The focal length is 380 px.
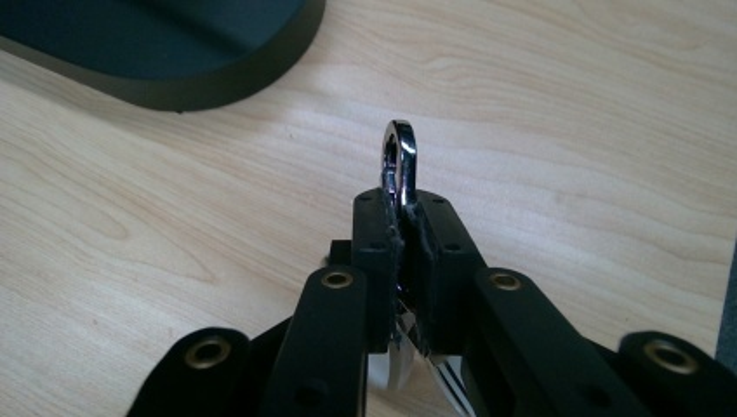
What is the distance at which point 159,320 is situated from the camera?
0.173 meters

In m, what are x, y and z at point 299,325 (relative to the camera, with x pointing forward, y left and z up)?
(0.060, 0.011, -0.019)

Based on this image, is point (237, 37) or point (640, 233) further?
point (237, 37)

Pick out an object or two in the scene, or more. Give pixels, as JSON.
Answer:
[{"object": "shiny silver metal ring", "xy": [400, 157]}]

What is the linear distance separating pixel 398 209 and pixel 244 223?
4.35 inches

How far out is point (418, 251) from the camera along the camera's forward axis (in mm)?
89

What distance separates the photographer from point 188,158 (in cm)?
19.2

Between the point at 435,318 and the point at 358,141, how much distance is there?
13.1cm

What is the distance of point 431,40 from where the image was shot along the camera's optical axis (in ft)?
0.695

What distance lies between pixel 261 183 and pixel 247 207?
14 mm

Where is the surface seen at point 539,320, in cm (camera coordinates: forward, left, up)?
(6.2, -2.8, -1.9)

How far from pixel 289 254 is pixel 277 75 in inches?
3.72

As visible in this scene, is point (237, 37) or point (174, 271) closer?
point (174, 271)

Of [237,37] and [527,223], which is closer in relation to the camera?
[527,223]

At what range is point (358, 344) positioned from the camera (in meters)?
0.057

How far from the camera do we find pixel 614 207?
0.621ft

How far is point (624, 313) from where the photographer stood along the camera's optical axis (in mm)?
176

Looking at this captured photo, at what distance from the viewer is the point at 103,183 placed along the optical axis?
188mm
